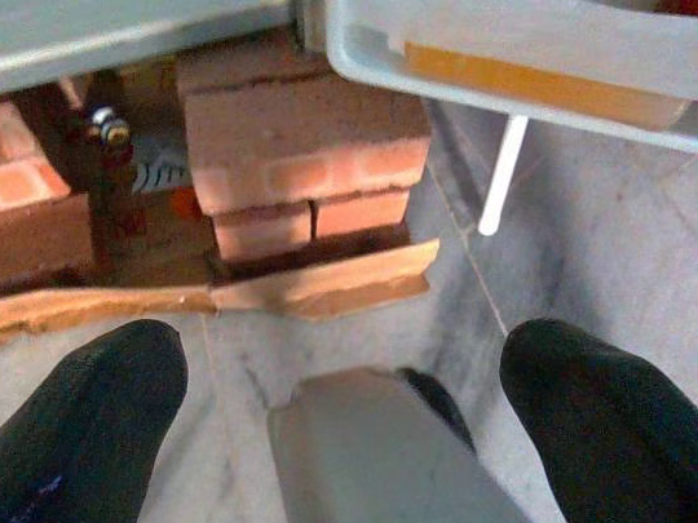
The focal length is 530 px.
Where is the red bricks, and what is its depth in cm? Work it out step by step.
Pixel: (299, 147)
Opposite edges: (189, 156), (427, 121)
Size in pixels = sqrt((427 - 189)^2 + (156 - 121)^2) = 241 px
True size ≈ 20.4 cm
Distance from the camera = focal length * true size / size in pixels = 530 * 20.4 / 241 = 44.9 cm
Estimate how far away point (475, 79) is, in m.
0.31
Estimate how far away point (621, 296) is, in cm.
59.7
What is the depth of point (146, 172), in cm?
66.2
